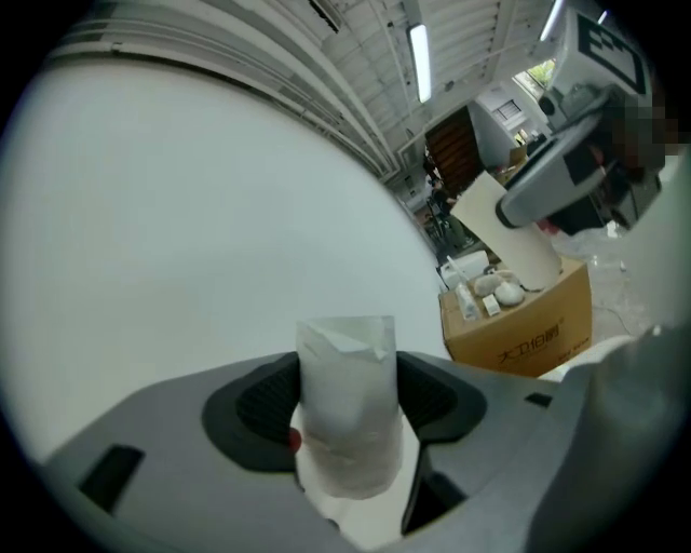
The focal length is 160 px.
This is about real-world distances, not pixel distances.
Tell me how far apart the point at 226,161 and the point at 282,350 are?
1.222 ft

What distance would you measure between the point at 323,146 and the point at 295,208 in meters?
1.04

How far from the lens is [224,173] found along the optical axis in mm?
233

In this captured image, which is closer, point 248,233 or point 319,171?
point 248,233

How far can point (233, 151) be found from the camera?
0.28m

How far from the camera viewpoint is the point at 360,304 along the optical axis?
0.34 metres

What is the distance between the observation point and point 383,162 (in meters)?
2.45

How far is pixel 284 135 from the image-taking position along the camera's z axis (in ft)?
1.86

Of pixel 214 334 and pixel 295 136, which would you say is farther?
pixel 295 136

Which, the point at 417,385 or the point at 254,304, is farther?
the point at 254,304

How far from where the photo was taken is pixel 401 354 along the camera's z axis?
8.4 centimetres

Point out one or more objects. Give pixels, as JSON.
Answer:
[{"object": "cardboard box", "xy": [519, 331]}]

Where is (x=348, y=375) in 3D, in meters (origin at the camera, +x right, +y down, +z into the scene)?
(0.002, 0.047, 0.070)

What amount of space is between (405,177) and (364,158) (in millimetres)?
1820

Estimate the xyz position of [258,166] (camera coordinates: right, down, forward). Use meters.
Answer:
(-0.206, -0.262, 0.321)

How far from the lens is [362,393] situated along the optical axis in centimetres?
7.0

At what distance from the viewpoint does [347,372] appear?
0.07 m

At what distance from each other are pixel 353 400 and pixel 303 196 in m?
0.45
